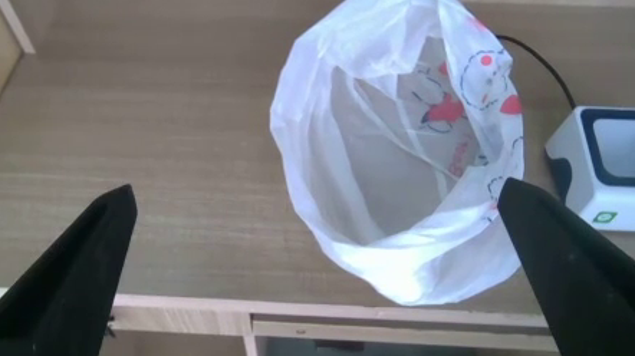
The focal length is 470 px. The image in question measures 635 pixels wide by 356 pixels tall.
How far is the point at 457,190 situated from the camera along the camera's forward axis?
43.1 cm

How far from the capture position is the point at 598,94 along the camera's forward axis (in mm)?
628

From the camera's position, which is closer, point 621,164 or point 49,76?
point 621,164

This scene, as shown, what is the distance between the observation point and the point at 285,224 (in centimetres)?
47.3

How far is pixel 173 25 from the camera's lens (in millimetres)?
654

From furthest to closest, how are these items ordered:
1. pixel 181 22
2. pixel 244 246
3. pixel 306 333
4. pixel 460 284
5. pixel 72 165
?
pixel 181 22 > pixel 306 333 > pixel 72 165 > pixel 244 246 > pixel 460 284

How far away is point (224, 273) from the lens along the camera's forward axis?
0.433 meters

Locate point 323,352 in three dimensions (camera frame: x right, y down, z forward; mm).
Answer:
(13, 405, 1091)

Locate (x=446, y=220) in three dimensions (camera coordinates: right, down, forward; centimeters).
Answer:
(10.1, 3.5, 39.4)

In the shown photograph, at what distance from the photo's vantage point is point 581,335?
0.097m

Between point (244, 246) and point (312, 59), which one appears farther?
point (312, 59)

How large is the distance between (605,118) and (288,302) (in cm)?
36.1

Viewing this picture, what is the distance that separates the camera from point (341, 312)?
43.5 centimetres

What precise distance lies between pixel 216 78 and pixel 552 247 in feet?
1.760

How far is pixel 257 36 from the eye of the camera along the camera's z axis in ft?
2.138

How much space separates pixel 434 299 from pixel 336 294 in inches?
3.29

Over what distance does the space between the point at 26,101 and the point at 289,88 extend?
0.323 metres

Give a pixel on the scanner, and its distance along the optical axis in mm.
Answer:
(624, 167), 480 mm
